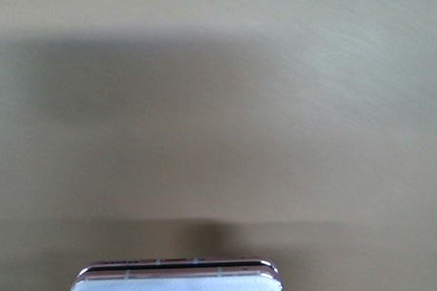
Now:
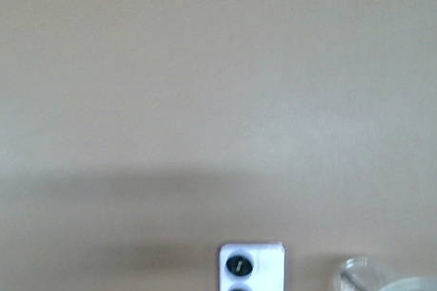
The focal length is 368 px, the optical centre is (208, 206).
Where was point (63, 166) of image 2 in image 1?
out of view
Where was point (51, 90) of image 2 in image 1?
out of view
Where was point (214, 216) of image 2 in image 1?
[232, 239]
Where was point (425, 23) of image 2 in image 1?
out of view
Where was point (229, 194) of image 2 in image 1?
[274, 190]
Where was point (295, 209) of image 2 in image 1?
[428, 231]
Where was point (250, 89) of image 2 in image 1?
out of view
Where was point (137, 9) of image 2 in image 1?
out of view
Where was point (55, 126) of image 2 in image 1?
out of view
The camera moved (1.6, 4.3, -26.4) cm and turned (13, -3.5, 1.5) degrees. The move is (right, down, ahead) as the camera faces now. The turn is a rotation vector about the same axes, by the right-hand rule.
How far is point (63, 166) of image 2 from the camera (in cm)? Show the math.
Same point in image 1: out of view, so can't triangulate
Depth by eye ≈ 44.1 cm
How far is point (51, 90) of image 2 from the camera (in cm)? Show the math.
Same point in image 1: out of view, so can't triangulate
Depth by eye ≈ 43.2 cm
